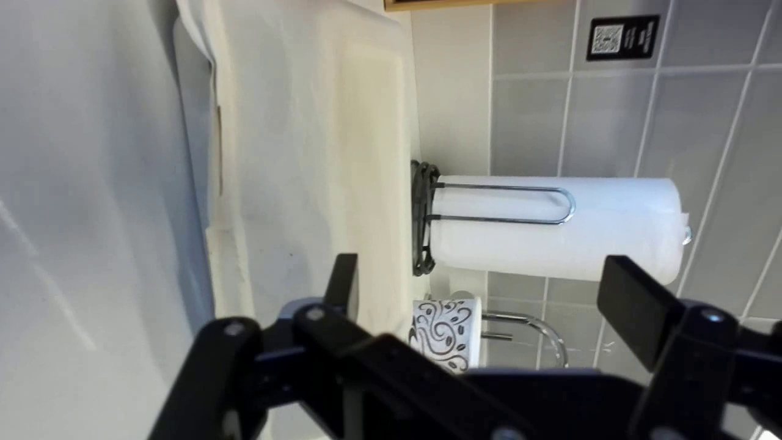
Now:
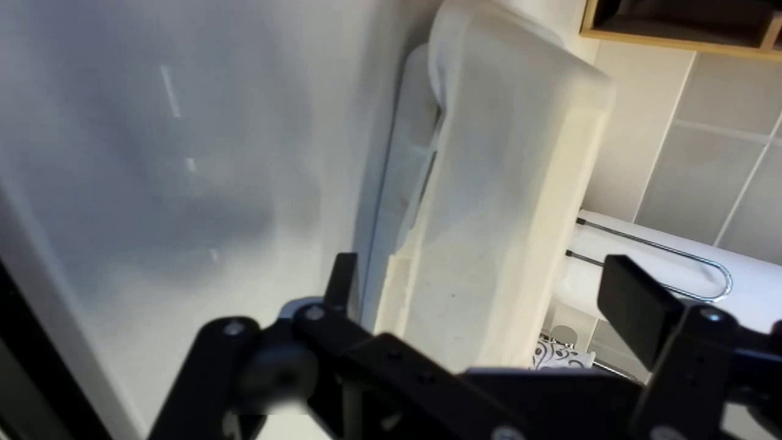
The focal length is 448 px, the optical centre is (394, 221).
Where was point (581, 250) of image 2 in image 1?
[449, 210]
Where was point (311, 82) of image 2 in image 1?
[39, 52]
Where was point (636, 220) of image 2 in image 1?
[491, 172]
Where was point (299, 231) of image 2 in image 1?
[86, 229]
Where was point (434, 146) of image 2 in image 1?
[215, 102]
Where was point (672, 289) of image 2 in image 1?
[531, 221]
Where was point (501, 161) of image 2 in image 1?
[290, 103]
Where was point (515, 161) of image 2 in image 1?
[304, 100]
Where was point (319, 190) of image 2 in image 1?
[100, 179]
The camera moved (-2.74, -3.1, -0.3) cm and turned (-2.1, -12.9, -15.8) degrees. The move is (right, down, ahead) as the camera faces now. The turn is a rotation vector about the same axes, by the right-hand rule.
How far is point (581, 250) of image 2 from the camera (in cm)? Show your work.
Same point in image 1: (449, 210)
Lens distortion: small
Without the rotation = (449, 210) rotated by (2.1, 12.9, 15.8) degrees = (558, 223)
Disparity in y = 223 - 250 = -27 px
Pixels from centre = 223 - 221 = 2 px
Depth = (focal length × move down - pixels from centre × move ahead) / disparity = (448 × (-3.1) - 2 × (-0.3)) / (-27) = (-1388.8 - (-0.6)) / (-27) = -1388.2 / (-27) = 51.4 cm
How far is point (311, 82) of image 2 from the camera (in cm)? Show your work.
Same point in image 1: (39, 52)
Lens distortion: small
Without the rotation = (39, 52) rotated by (2.1, 12.9, 15.8) degrees = (227, -13)
Disparity in y = -13 - 82 = -95 px
Pixels from centre = -13 - 221 = -234 px
Depth = (focal length × move down - pixels from centre × move ahead) / disparity = (448 × (-3.1) - (-234) × (-0.3)) / (-95) = (-1388.8 - 70.2) / (-95) = -1459 / (-95) = 15.4 cm
